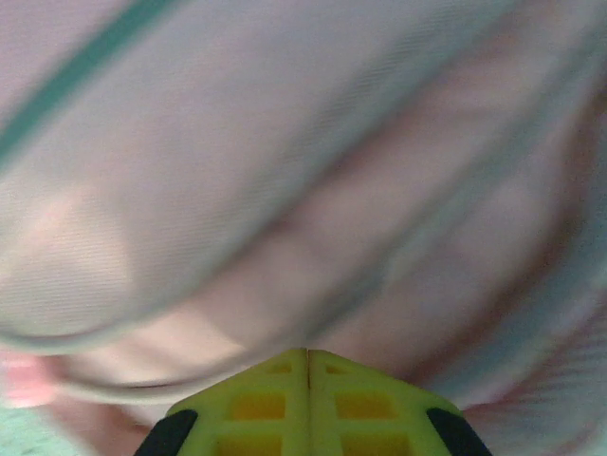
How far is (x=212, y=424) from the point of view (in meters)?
0.06

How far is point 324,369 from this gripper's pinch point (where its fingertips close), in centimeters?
1.5

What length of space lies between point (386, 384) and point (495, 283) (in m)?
0.05

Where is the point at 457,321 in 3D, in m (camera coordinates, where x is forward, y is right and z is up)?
(0.098, 0.040, -0.024)

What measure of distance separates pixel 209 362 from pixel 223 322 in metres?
0.01

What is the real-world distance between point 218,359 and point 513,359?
0.08m

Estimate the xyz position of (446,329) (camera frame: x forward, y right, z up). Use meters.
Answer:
(0.098, 0.037, -0.026)

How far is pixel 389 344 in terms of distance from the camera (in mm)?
97

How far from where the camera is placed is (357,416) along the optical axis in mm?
72

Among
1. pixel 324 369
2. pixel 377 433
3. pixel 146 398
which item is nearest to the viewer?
pixel 377 433

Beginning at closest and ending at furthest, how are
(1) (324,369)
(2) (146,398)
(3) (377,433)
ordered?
(3) (377,433) < (1) (324,369) < (2) (146,398)

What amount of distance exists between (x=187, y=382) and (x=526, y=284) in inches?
3.79

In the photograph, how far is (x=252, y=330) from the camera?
98 mm

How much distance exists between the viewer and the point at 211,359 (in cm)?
10.0

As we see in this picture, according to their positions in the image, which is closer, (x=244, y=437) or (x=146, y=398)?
(x=244, y=437)

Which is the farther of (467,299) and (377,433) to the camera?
(467,299)

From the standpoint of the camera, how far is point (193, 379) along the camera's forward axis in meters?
0.10

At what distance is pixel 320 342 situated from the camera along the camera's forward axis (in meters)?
0.10

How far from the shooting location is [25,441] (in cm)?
17.9

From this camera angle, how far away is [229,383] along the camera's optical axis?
0.239 ft

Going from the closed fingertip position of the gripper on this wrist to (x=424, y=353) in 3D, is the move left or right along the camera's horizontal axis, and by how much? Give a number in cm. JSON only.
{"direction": "right", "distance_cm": 3.0}

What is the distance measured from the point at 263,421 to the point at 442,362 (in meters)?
0.06

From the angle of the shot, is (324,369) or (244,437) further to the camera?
(324,369)

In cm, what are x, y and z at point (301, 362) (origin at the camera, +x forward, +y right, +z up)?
(8.2, -0.1, -2.9)

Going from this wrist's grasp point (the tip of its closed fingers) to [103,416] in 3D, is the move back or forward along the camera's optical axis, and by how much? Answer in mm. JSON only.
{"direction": "forward", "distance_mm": 20}

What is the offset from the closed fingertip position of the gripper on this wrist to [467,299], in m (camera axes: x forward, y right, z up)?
(0.005, 0.041, 0.017)

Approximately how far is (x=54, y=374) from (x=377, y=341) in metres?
0.09
